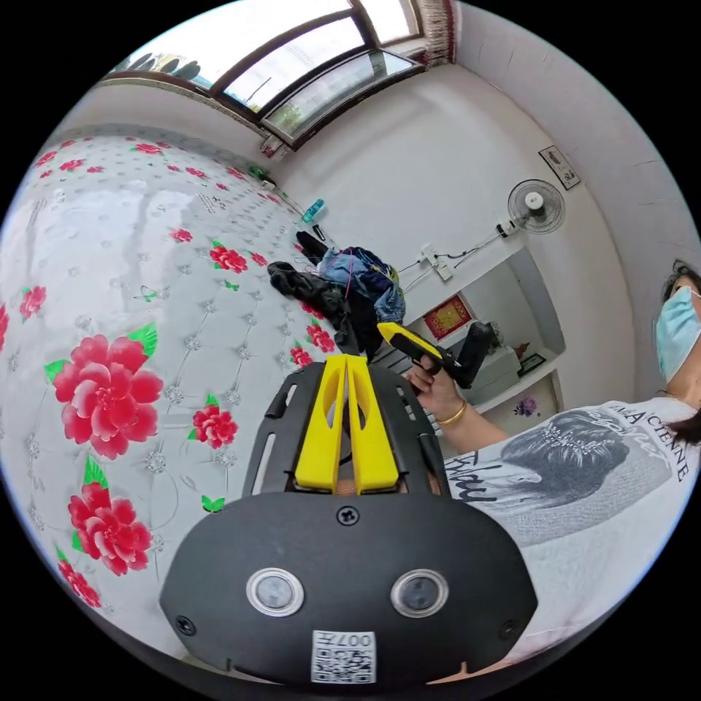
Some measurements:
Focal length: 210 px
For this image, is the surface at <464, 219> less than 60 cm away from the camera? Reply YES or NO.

NO.

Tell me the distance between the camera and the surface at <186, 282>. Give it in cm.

38 cm.

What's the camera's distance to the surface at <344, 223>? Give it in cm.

154 cm.

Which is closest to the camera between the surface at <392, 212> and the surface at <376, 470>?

The surface at <376, 470>.

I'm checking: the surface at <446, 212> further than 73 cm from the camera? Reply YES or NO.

YES.

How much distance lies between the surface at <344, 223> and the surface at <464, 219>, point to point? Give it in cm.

100 cm.

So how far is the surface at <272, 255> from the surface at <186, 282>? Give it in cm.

49 cm.

